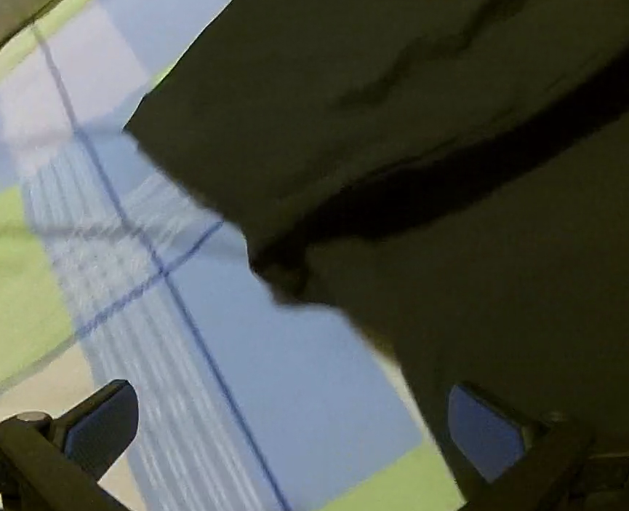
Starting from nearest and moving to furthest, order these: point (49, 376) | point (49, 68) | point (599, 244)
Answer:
1. point (599, 244)
2. point (49, 376)
3. point (49, 68)

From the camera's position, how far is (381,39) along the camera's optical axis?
0.34 m

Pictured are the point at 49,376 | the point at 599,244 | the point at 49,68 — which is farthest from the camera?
the point at 49,68

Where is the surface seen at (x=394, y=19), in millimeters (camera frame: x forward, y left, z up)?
(347, -56, 163)

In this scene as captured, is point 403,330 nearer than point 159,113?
Yes

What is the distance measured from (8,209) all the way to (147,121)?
0.15m

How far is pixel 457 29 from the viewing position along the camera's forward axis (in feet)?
1.07

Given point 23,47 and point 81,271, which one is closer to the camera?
point 81,271

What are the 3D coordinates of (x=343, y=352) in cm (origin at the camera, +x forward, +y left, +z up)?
(27.3, -1.5, -4.9)

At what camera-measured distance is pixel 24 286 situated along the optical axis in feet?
1.17

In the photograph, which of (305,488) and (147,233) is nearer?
(305,488)

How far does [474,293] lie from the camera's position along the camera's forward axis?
257 mm

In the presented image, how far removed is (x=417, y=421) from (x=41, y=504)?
205 mm

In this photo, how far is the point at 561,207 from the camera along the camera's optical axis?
0.26 metres

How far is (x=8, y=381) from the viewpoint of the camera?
0.33 meters

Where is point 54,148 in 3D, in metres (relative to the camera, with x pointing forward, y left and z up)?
(0.406, 0.214, 0.089)

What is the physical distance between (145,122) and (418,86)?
0.20 metres

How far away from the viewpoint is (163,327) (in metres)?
0.31

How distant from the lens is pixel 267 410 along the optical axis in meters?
0.27

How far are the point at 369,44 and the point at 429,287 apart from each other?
177 mm

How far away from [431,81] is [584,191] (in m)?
0.12

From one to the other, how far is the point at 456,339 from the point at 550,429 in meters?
0.16

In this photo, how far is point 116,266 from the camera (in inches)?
13.21
